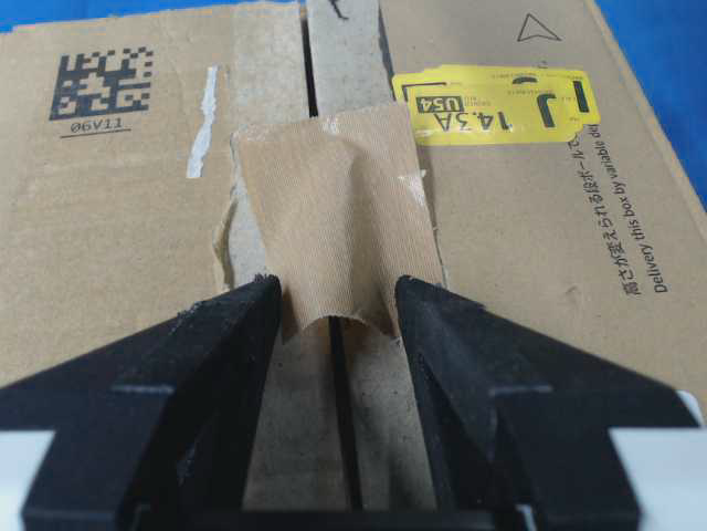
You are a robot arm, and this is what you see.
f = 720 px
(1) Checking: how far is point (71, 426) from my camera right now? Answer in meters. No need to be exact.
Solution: 0.08
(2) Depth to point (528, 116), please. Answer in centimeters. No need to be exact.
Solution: 21
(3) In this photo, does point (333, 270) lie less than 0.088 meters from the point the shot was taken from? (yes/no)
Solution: no
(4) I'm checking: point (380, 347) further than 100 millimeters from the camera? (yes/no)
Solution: yes
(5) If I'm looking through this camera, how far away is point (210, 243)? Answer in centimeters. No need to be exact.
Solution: 19
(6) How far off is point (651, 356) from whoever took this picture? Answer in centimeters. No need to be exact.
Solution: 17
